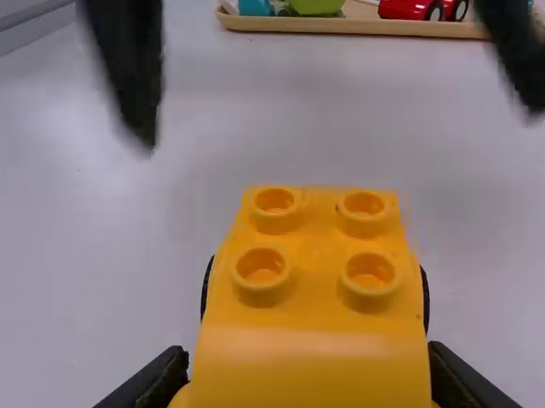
Q1. Measuring how far the yellow block near (311,358) is from the car, with the tape's end hooked on the car, which way does the tape run across the photo: left or right?
A1. left

Q2. Held up as a printed transparency and seen from its reverse side, which side of the car would the yellow block near (311,358) be on, right or left?
A2. right

Q3. Going from the top of the image toward the bottom, which do you get to later: the yellow block near (311,358) or the car?
A3. the yellow block

Q4. If the true camera distance of the yellow block near (311,358) were mistakenly recorded as the distance of the car, would the recorded value for the car be too high or too low?
A4. too low

Q5. Which direction should the car be pushed, toward the camera or away from the camera, so it ends up the same distance from the lens as the yellow block near (311,358)?
A5. toward the camera

